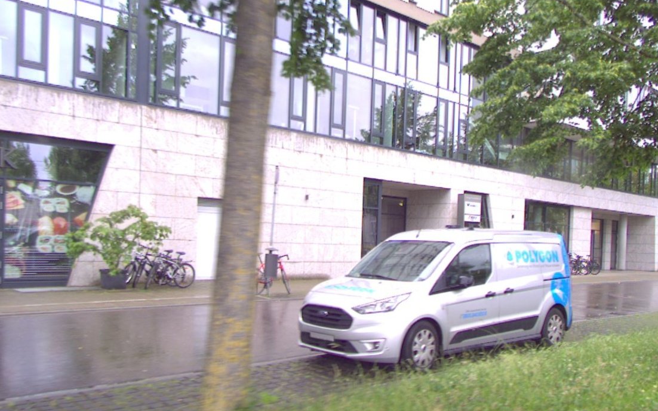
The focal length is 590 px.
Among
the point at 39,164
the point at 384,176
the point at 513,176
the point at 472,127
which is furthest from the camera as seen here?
the point at 513,176

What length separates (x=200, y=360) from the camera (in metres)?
17.4

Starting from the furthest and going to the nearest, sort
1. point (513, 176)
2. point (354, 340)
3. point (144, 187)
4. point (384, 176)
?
point (513, 176)
point (384, 176)
point (144, 187)
point (354, 340)

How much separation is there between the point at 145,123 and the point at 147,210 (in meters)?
2.32

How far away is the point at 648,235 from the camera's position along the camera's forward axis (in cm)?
4032

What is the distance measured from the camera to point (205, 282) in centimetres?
1763

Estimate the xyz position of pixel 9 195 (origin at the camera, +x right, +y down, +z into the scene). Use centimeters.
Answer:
(-782, -22, 1437)

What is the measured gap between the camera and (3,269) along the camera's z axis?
14.2 meters

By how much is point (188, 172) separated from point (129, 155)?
1.81 m

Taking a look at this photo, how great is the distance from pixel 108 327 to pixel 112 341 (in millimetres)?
367

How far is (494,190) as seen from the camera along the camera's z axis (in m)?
27.5

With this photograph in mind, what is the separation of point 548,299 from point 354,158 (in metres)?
13.5

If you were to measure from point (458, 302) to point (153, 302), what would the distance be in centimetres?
773

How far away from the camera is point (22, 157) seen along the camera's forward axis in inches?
574

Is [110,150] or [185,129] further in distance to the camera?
[185,129]

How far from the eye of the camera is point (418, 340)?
6947mm

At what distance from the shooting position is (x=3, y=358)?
7117 millimetres

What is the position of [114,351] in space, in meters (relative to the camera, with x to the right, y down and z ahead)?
(-5.33, 3.50, 14.45)

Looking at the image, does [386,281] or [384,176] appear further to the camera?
[384,176]

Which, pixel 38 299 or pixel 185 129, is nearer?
pixel 38 299

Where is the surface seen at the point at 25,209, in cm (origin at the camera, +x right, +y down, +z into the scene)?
(-756, 10, 1466)

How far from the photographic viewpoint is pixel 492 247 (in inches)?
318

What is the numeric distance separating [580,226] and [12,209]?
2892 centimetres
